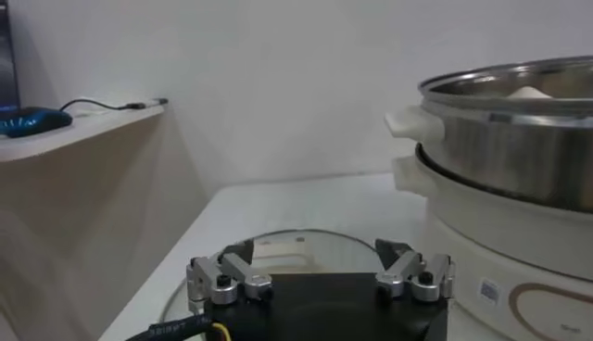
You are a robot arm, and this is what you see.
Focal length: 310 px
Question: Tell me the distance from the viewpoint to the surface at (149, 299). Use mm. Answer in JSON.
Answer: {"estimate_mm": 389}

Question: Does the surface at (482, 100) fall at a range of less than 90 mm from the camera? Answer in JSON.
Answer: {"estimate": false}

Question: Can you see whether the surface at (412, 144) or the surface at (540, 252) is farther from the camera? Answer in JSON.
Answer: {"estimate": "surface at (412, 144)"}

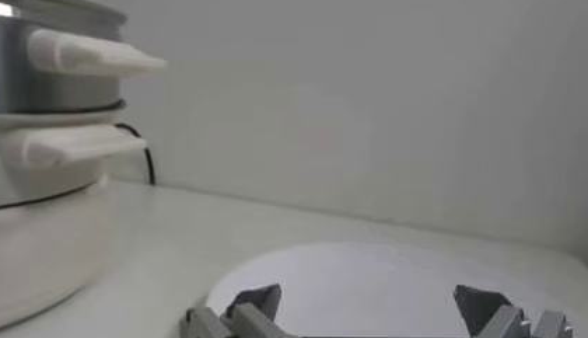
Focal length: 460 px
Question: Tell me the distance from the viewpoint to the surface at (93, 321). Use mm. Answer in JSON.
Answer: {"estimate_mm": 350}

Question: Does the surface at (370, 110) fall at a range of less than 2000 mm from the camera? Answer in JSON.
Answer: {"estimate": true}

Question: Can you see whether the surface at (119, 32) or the surface at (6, 103) is farther from the camera? Answer in JSON.
Answer: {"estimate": "surface at (119, 32)"}

